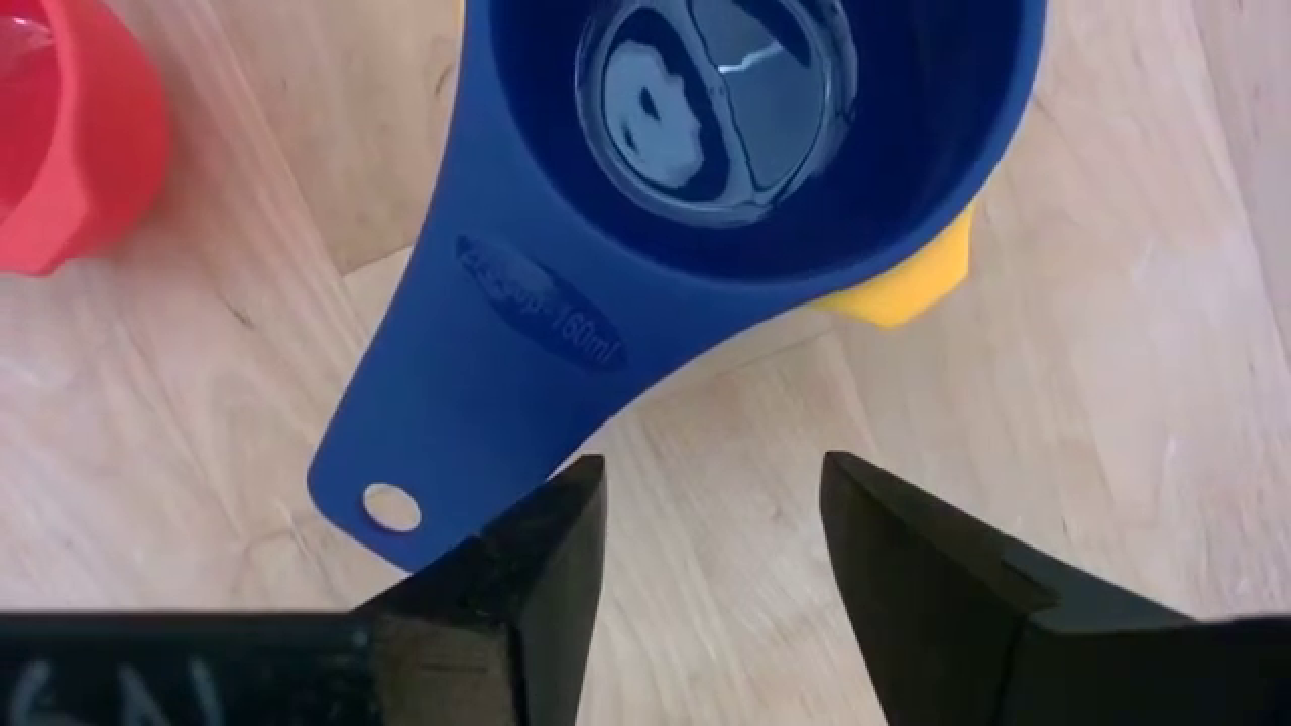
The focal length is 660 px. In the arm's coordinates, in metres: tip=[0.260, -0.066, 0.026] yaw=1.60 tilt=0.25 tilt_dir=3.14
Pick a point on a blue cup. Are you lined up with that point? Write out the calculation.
Blue cup: at (705, 122)
Going straight down, the gripper lands at: (697, 438)
Gap right in the picture ~ -0.001 m
Gap up in the picture ~ 0.059 m
Picture right, in the arm's axes = (cos(yaw), sin(yaw)) = (cos(1.60), sin(1.60)) = (-0.029, 1.000)
Picture up, in the arm's axes = (-sin(yaw), cos(yaw)) = (-1.000, -0.029)
Move = gap right * picture right + gap up * picture up = -0.001 * (-0.029, 1.000) + 0.059 * (-1.000, -0.029) = (-0.059, -0.003) m
Target = tip + move = (0.260, -0.066) + (-0.059, -0.003) = (0.201, -0.069) m
Distance to move = sqrt((-0.059)**2 + (-0.003)**2) = 0.059 m
Lined up (within 0.02 m)? 0.059 >= 0.02, so no
